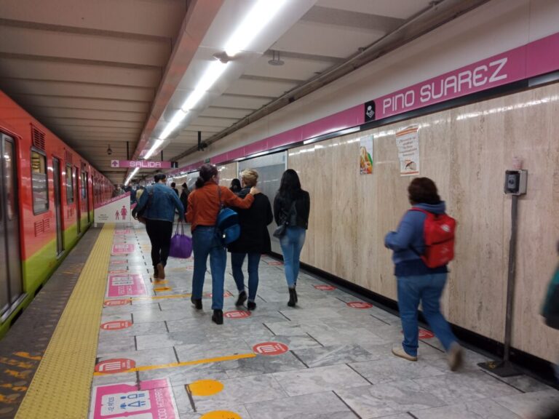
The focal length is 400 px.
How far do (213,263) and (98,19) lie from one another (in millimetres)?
2491

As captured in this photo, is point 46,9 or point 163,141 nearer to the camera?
point 46,9

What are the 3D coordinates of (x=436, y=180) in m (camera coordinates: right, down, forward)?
(1.43, -0.26, 3.62)

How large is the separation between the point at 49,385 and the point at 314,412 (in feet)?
5.54

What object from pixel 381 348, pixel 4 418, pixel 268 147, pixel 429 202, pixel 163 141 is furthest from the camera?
pixel 163 141

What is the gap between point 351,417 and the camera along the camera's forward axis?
89.0 inches

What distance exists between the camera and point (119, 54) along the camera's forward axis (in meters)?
4.52

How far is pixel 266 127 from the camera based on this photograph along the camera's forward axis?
7.92m

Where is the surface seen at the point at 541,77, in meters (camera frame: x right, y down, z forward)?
(1.75, -0.88, 2.66)

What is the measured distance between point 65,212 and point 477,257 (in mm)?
6850

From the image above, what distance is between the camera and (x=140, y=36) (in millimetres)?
4141

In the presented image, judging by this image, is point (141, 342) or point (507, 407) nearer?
point (507, 407)

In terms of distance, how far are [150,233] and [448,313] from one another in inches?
150

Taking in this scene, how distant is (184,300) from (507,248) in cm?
332

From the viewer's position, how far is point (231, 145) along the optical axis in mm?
10375

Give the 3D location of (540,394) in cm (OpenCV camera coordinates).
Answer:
(166, 118, 253)

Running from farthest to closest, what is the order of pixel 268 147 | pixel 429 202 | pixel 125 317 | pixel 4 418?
pixel 268 147
pixel 125 317
pixel 429 202
pixel 4 418

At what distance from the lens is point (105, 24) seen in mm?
3752

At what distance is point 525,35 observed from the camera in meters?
2.84

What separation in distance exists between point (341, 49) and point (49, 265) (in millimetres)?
4778

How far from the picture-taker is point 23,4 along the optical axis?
3.36m

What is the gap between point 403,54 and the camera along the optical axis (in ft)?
13.5
